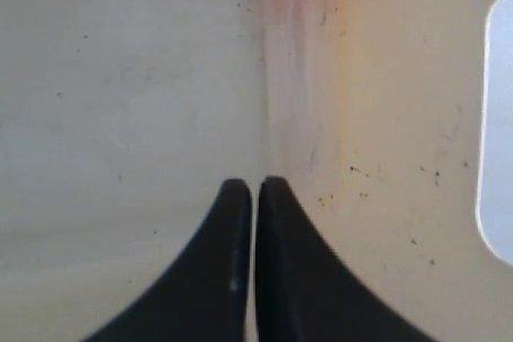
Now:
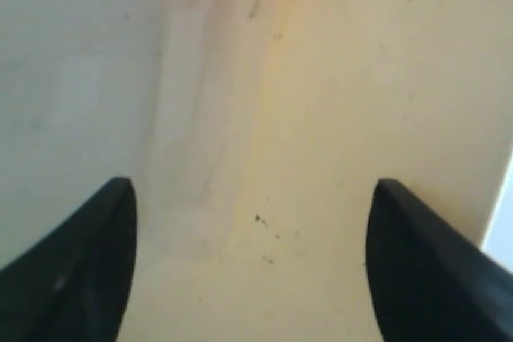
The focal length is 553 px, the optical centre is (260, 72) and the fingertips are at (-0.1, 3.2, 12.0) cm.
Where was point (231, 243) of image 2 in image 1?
[336, 192]
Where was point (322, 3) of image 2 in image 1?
[365, 1]
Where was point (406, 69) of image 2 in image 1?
[420, 25]
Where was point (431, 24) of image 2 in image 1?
out of view
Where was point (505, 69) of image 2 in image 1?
[470, 3]
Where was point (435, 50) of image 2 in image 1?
[433, 7]
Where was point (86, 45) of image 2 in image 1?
[215, 57]
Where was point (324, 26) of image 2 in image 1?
[369, 15]
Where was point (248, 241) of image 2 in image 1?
[348, 187]
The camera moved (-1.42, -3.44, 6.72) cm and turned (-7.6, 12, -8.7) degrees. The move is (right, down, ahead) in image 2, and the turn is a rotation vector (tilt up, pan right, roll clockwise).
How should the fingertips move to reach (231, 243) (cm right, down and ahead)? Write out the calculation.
Match in image 1: (336, 192)
Lens distortion: small
Corrected for the turn = (336, 192) rotated by (7.6, -12, 8.7) degrees = (206, 118)
Parallax in y = 118 - 243 = -125 px
Pixels from centre = 118 - 72 = 46 px
Depth = (focal length * move down - pixels from centre * move ahead) / parallax = (553 * (-3.44) - 46 * 6.72) / (-125) = (-1902.32 - 309.12) / (-125) = -2211.44 / (-125) = 17.7 cm
Right of the camera = (x - centre x) * depth / focal length = (231 - 260) * 17.7 / 553 = -0.9 cm
Down from the camera = (y - centre y) * depth / focal length = (243 - 72) * 17.7 / 553 = 5.5 cm
Offset = (right, down, depth) - fingertips = (-0.9, 5.5, 17.7) - (-0.1, 3.2, 12.0) = (-0.8, 2.3, 5.7) cm
Would the fingertips close on that exact spot? no
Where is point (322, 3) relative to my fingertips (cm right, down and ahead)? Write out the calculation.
Match in image 1: (365, 1)
Lens distortion: small
Corrected for the turn = (365, 1) rotated by (7.6, -12, 8.7) degrees = (264, -65)
Parallax in y = -65 - 3 = -68 px
Pixels from centre = -65 - 72 = -137 px
Depth = (focal length * move down - pixels from centre * move ahead) / parallax = (553 * (-3.44) - (-137) * 6.72) / (-68) = (-1902.32 - (-920.64)) / (-68) = -981.68 / (-68) = 14.4 cm
Right of the camera = (x - centre x) * depth / focal length = (322 - 260) * 14.4 / 553 = 1.6 cm
Down from the camera = (y - centre y) * depth / focal length = (3 - 72) * 14.4 / 553 = -1.8 cm
Offset = (right, down, depth) - fingertips = (1.6, -1.8, 14.4) - (-0.1, 3.2, 12.0) = (1.7, -5.0, 2.4) cm
Would the fingertips close on that exact spot? no
